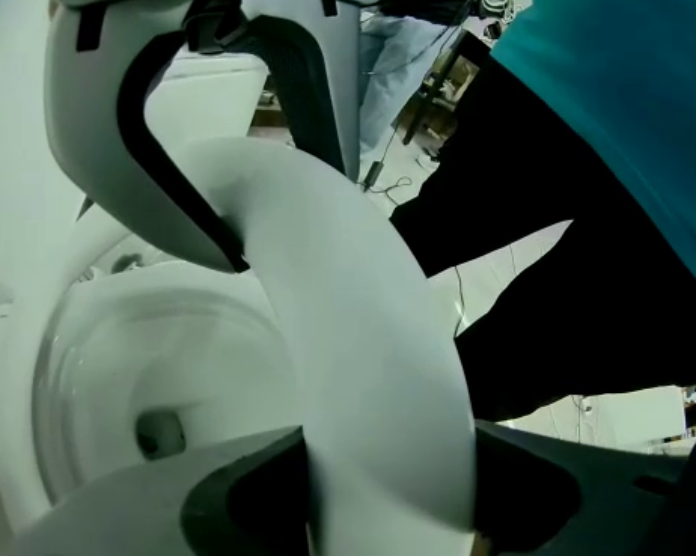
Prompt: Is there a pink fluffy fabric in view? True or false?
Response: false

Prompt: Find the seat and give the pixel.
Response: 351,324

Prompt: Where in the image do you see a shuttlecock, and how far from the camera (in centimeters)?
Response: not in this picture

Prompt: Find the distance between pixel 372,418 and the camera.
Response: 5.7 centimeters

